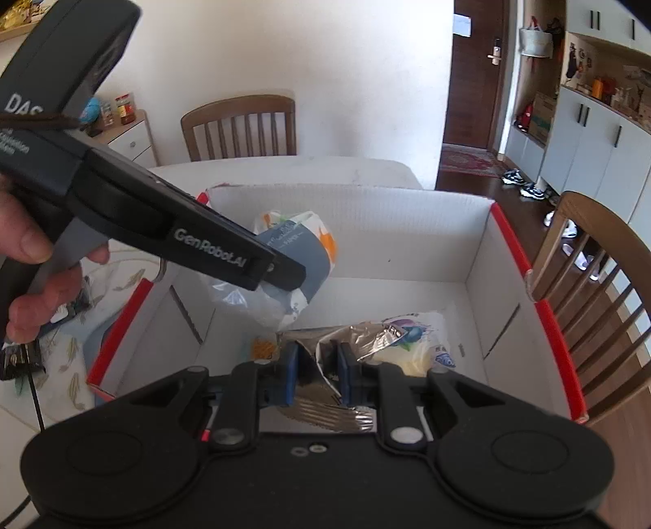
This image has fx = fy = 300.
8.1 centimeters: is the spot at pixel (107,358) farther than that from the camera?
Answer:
Yep
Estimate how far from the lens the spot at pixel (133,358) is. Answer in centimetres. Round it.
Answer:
17 centimeters
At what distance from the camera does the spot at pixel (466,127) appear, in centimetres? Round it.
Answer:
242 centimeters
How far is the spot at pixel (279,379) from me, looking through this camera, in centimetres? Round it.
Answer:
10 centimeters
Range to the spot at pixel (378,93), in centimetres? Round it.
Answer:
100 centimeters
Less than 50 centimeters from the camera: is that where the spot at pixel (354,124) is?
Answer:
Nope
